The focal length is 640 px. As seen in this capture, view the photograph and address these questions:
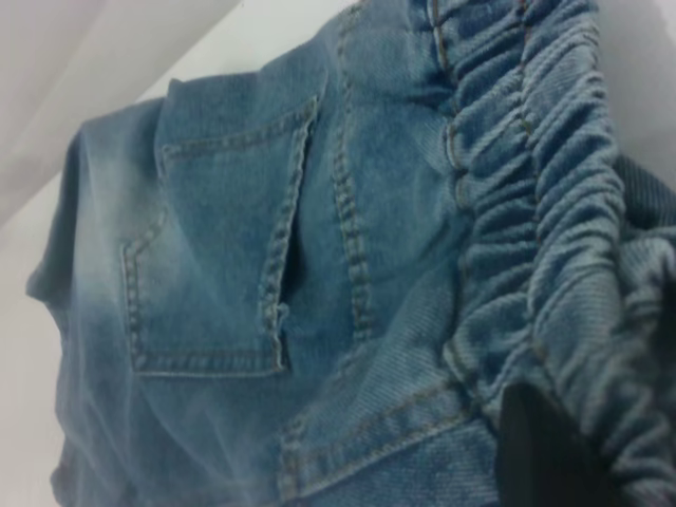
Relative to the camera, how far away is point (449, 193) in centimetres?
18.2

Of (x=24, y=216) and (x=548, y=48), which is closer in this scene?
(x=548, y=48)

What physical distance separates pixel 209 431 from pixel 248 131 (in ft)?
0.411

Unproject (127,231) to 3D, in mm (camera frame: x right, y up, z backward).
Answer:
(-104, 15, -327)

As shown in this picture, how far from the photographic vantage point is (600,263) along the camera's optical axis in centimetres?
13.5

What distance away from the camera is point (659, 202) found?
0.151 m

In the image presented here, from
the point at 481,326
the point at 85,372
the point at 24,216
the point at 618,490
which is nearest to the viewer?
the point at 618,490

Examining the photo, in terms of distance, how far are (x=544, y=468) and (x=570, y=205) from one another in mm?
75

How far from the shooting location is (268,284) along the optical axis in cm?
24.1

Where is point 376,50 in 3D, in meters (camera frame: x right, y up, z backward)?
(0.014, 0.068, -0.209)

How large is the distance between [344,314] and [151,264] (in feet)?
0.429

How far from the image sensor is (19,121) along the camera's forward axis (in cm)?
57.1

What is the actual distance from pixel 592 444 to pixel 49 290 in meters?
0.371

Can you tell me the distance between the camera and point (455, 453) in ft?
0.500

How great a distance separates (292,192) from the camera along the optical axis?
0.243m

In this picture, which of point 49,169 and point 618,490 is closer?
point 618,490

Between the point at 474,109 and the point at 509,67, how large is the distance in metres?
0.014

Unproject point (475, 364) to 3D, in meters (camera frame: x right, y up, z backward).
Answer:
(0.034, -0.025, -0.154)

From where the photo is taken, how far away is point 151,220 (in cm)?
31.6

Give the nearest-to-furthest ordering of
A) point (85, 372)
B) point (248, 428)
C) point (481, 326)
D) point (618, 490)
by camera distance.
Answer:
point (618, 490)
point (481, 326)
point (248, 428)
point (85, 372)

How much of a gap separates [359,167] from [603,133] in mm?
83

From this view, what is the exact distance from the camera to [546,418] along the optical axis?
109mm

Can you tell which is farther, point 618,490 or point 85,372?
point 85,372
